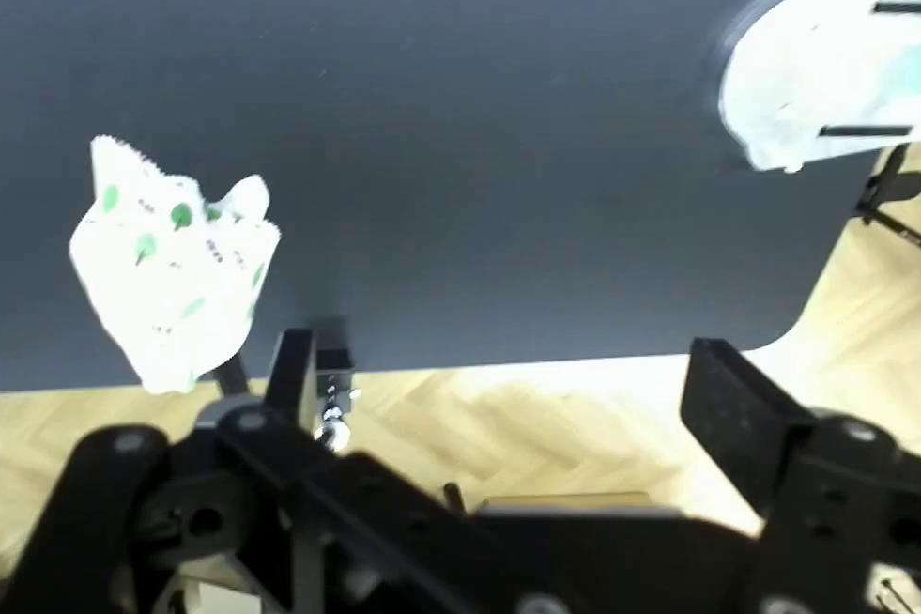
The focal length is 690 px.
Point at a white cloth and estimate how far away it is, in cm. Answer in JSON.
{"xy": [174, 281], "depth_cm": 34.5}
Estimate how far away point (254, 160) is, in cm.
60.9
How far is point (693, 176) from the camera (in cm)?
68.4
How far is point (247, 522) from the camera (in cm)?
11.6
